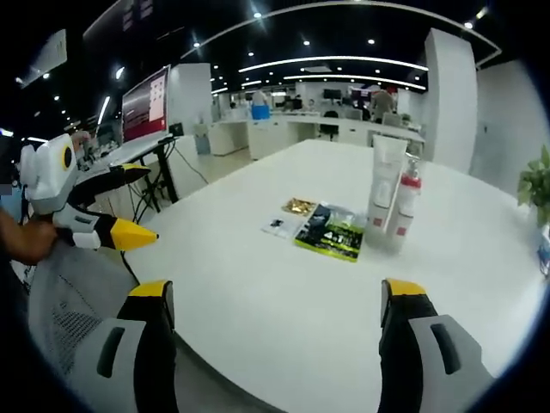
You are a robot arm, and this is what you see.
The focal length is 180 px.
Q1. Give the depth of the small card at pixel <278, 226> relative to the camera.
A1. 0.374 meters

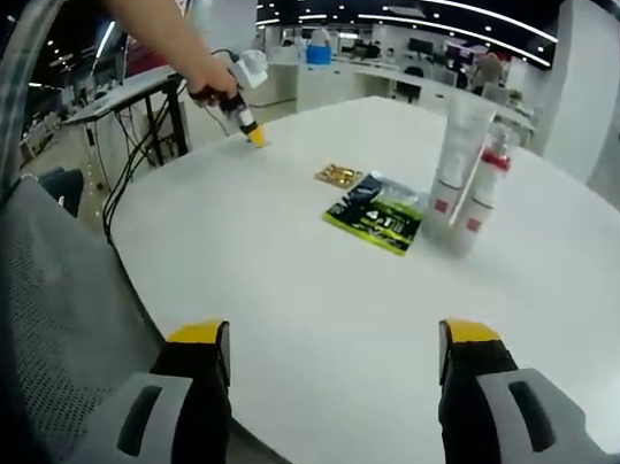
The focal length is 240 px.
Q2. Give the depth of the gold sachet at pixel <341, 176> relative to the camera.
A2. 0.412 meters

